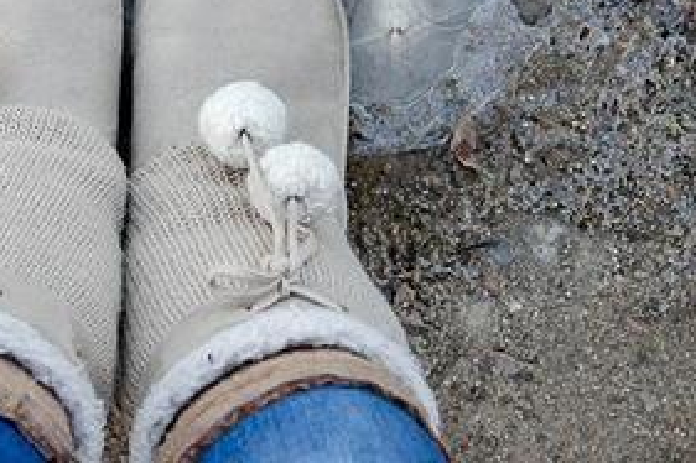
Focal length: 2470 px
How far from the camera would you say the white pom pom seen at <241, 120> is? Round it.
119 cm.
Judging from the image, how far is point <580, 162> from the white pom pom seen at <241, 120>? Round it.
22 cm.
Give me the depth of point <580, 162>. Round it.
130 cm.
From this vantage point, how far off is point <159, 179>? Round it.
123 cm.
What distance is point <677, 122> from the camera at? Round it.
130 cm.
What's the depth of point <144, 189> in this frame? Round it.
123 cm.
